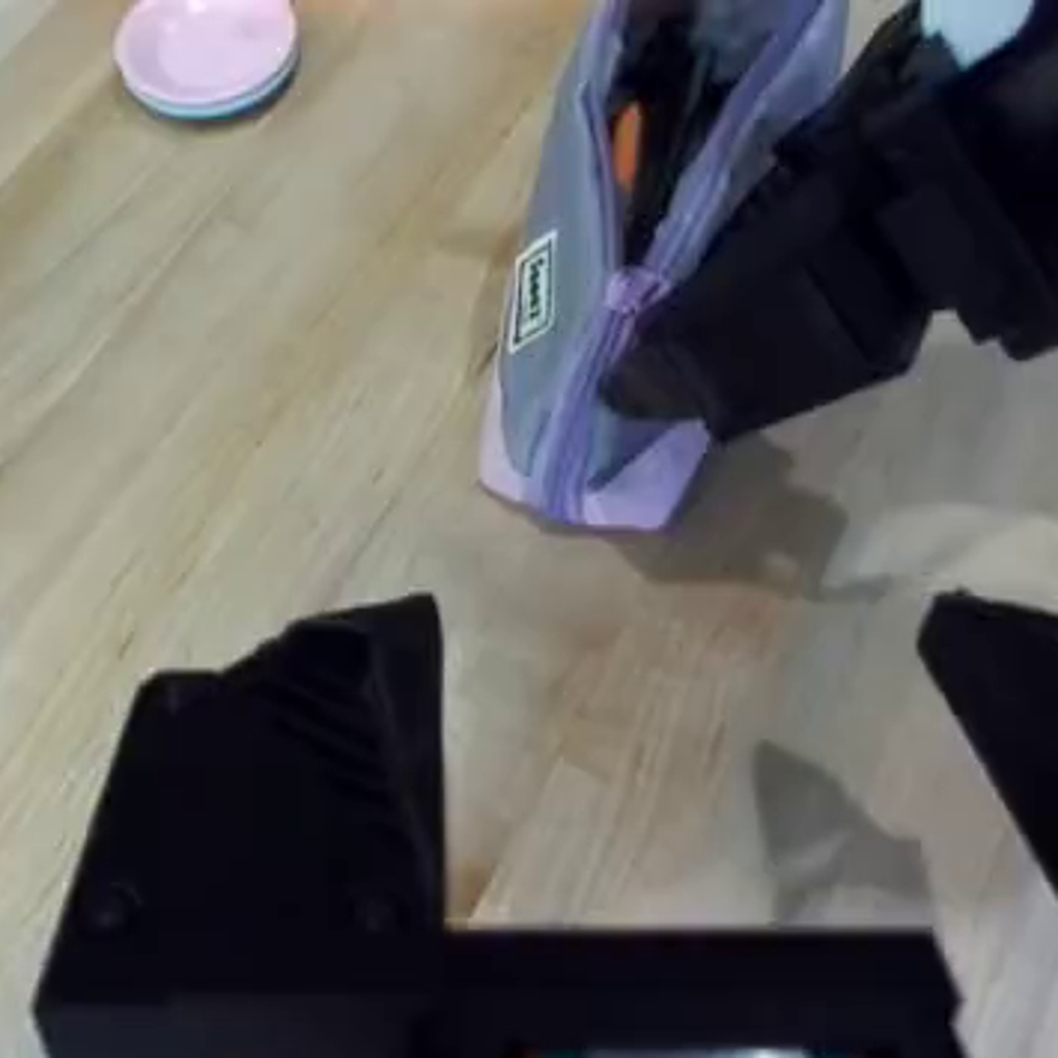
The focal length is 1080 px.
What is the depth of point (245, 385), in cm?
41.6
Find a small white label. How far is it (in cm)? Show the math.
Position in the image: (534, 284)
Endpoints: (529, 342), (540, 236)
Apparent size = sqrt((540 - 529)^2 + (342 - 236)^2) = 107 px
True size: about 3.7 cm
Distance from the camera = focal length * true size / apparent size = 1080 * 3.7 / 107 = 37.3 cm
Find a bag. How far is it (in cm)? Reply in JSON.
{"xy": [594, 466], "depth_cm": 34.7}
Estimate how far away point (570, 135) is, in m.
0.35
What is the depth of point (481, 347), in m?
0.42
